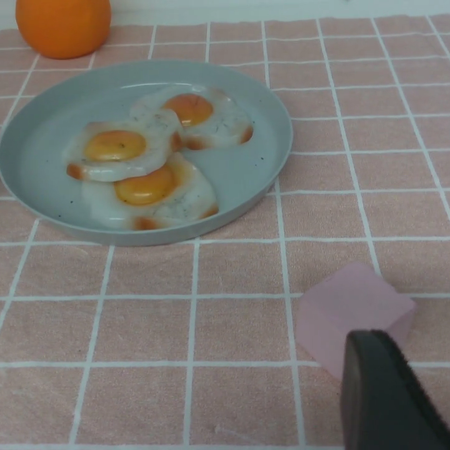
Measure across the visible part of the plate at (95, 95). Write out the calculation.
True span ~ 18.4 cm
Edges: (0, 174), (292, 132)
Apparent span = sqrt((292 - 0)**2 + (174 - 132)**2) = 295 px
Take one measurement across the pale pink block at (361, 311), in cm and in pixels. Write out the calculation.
True span ~ 4.6 cm
Edges: (315, 359), (388, 284)
Apparent span = sqrt((388 - 315)**2 + (359 - 284)**2) = 105 px
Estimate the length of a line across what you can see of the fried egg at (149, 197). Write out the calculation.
True span ~ 7.2 cm
Edges: (91, 216), (206, 180)
Apparent span = sqrt((206 - 91)**2 + (216 - 180)**2) = 121 px
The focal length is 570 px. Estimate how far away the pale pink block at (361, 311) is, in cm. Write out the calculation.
Depth = focal length * true span / apparent span = 570 * 4.6 / 105 = 25.0 cm
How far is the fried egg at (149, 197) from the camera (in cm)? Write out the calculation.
Depth = focal length * true span / apparent span = 570 * 7.2 / 121 = 33.9 cm
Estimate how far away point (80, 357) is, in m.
0.267
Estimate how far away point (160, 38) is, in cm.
49.8
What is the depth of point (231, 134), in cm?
37.8
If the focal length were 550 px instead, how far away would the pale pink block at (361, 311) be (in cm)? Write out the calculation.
Depth = focal length * true span / apparent span = 550 * 4.6 / 105 = 24.1 cm
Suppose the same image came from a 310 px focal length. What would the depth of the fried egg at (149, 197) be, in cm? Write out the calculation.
Depth = focal length * true span / apparent span = 310 * 7.2 / 121 = 18.4 cm
